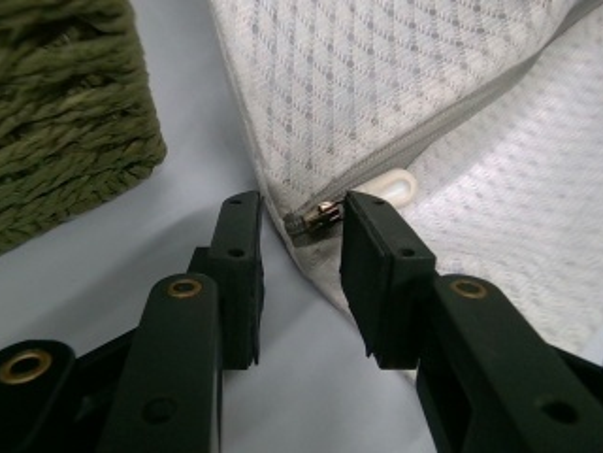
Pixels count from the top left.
### What's the camera depth reading for the surface at 98,44? I need it in m.
0.063

### How far into the scene is the surface at 541,72, counting from the camera? I need it in m.
0.162

### Give me the depth of the surface at 532,433. I need it in m.
0.047

### Find the real distance, not the image one, between the surface at 600,61 and the surface at 532,433. I need it in m.
0.175

### i need the depth for the surface at 72,306
I need it in m.
0.103

### is the surface at 600,61 more distant from the lens than the surface at 413,187
(yes/no)
yes

